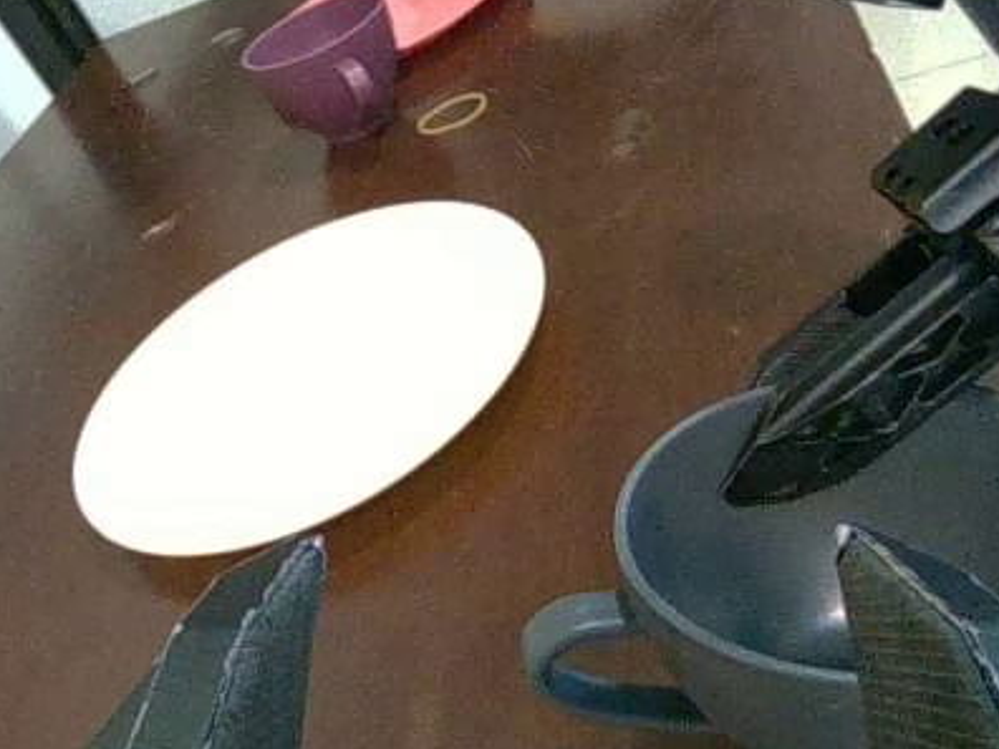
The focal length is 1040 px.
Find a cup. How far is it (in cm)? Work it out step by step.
Position in the image: (326, 64)
Endpoints: (264, 88), (394, 55)
Size in the image = √((394 − 264)² + (88 − 55)²) = 134 px
Physical size ≈ 7.6 cm
Distance from the camera = focal length × physical size / size in the image = 1040 × 7.6 / 134 = 59.0 cm
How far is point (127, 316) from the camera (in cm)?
54.6
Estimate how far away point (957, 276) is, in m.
0.207
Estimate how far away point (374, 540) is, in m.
0.346
